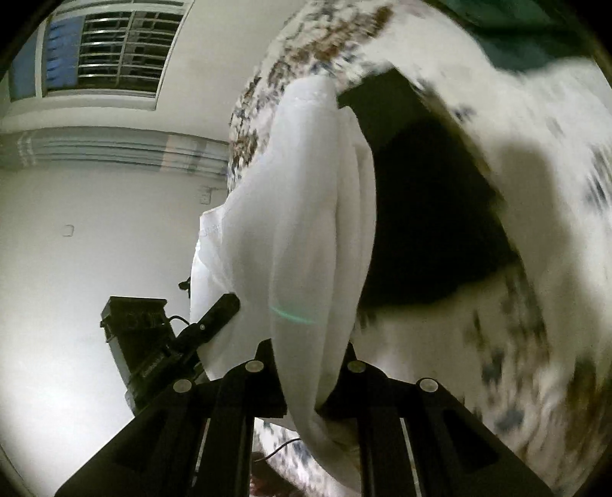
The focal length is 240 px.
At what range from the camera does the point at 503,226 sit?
5.08 inches

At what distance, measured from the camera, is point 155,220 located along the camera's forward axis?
1553mm

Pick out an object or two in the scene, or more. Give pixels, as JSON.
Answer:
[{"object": "barred window", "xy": [114, 50]}, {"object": "curtain rail", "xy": [114, 152]}]

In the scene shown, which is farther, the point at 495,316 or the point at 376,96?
the point at 376,96

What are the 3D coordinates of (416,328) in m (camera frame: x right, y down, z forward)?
(0.100, 0.060, 0.188)

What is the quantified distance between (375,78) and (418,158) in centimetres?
13.5

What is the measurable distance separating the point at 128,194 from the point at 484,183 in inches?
80.87

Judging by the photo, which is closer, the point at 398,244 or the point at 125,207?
the point at 398,244

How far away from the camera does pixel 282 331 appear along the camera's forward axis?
72 millimetres

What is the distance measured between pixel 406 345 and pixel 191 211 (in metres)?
1.927

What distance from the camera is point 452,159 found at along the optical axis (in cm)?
16.0

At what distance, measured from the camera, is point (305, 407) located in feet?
0.221

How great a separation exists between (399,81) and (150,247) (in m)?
1.849

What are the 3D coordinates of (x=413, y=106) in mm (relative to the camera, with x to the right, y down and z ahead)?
(111, -160, 184)

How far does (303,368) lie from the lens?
0.229 ft

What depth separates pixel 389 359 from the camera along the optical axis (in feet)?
0.677

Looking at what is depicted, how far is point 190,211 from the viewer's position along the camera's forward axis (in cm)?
174.3

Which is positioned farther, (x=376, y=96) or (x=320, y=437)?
(x=376, y=96)
